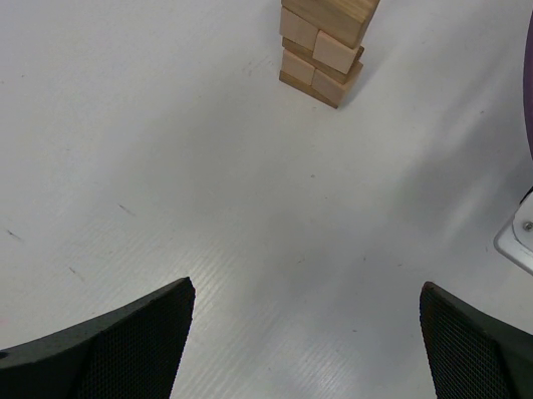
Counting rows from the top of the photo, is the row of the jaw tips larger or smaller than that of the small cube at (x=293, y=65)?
Larger.
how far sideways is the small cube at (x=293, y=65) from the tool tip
Left by 1.9 cm.
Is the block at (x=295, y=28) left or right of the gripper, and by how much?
Left by 1.4 cm.
